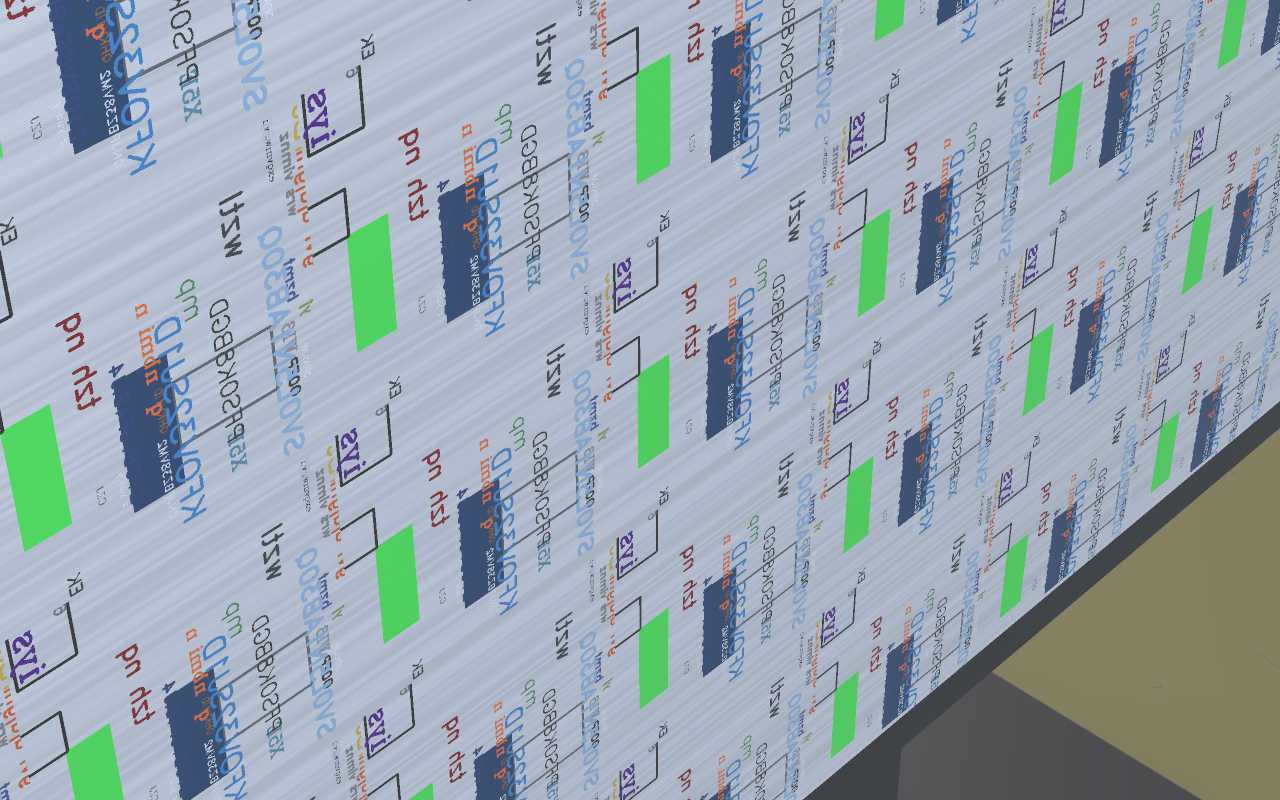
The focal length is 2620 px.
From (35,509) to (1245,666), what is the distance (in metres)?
0.44

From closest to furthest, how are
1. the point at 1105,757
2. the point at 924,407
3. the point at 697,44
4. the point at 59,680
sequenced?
the point at 59,680 → the point at 697,44 → the point at 924,407 → the point at 1105,757

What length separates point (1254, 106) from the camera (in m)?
0.55

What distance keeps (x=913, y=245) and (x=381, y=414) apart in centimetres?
12.9

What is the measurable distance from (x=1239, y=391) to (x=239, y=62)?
346 mm

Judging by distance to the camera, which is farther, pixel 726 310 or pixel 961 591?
pixel 961 591

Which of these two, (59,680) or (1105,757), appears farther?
(1105,757)

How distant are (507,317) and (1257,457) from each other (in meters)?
0.42

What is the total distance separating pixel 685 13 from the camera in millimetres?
384

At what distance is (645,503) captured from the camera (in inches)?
17.17

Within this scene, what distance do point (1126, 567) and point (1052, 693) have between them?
0.06 metres

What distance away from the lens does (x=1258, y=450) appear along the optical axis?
0.76 metres

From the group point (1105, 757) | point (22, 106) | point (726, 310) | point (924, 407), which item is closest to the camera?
point (22, 106)

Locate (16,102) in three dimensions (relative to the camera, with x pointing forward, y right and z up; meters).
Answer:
(0.298, -0.071, 0.034)

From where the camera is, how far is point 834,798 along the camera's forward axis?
543mm

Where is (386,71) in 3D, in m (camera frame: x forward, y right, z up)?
(0.342, -0.033, 0.043)

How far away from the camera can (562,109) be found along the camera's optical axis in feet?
1.22

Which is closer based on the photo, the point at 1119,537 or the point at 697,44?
the point at 697,44

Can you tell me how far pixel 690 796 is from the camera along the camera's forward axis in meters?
0.49

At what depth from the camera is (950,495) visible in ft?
1.71

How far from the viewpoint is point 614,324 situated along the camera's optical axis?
1.333 ft

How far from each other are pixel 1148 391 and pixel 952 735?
12.9 cm

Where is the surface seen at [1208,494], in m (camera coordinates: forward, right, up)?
(0.747, 0.162, -0.027)
